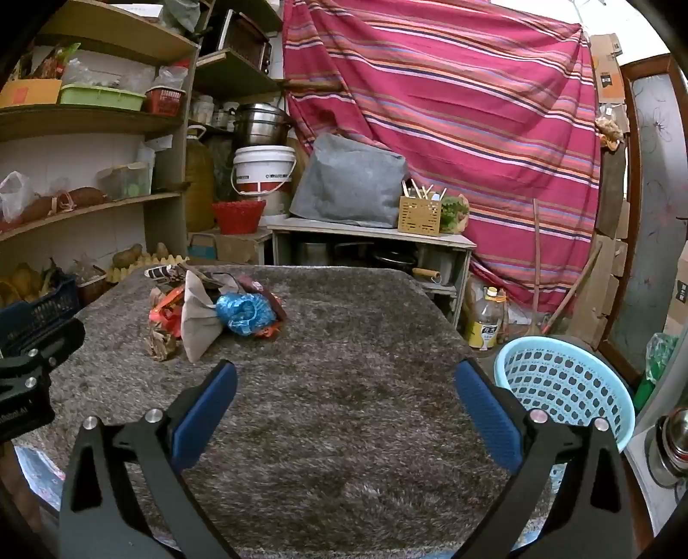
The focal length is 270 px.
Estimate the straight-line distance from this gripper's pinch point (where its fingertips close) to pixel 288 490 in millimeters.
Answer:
125

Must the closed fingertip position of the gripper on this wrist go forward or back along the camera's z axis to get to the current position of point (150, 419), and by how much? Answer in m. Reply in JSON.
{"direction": "back", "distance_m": 0.070}

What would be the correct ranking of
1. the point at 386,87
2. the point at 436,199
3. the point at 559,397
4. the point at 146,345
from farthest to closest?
the point at 386,87
the point at 436,199
the point at 559,397
the point at 146,345

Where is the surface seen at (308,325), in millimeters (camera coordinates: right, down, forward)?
(-55, 63, 389)

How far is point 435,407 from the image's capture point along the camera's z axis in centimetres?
23.4

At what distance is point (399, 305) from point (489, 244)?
3.350 ft

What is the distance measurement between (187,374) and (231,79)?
1.286 meters

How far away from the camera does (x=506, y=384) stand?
9.52 inches

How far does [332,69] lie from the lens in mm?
1010

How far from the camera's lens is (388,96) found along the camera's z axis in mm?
1027

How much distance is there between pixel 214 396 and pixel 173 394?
0.697ft

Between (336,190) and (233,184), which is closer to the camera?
(336,190)

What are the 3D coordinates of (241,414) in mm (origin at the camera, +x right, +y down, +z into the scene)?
(-98, 126, 217)

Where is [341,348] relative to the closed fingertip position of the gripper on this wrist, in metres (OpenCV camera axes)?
(-0.006, 0.049, 0.212)

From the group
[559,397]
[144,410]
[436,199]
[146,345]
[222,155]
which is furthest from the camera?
[222,155]

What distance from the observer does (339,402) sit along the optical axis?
0.807 feet

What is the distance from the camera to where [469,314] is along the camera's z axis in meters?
1.156

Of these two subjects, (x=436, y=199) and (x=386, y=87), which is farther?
(x=386, y=87)

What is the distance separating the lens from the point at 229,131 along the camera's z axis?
1102mm

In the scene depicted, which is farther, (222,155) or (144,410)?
(222,155)

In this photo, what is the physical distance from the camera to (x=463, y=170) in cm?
109.9

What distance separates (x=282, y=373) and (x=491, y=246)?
128.2cm

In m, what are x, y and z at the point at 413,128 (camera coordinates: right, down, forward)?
(0.321, -0.725, 1.069)

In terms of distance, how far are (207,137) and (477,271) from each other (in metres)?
1.538

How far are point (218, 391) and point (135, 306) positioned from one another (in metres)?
0.468

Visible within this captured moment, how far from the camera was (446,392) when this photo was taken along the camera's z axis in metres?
0.252

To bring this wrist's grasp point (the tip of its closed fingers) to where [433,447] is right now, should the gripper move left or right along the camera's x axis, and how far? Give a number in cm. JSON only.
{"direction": "right", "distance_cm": 7.5}
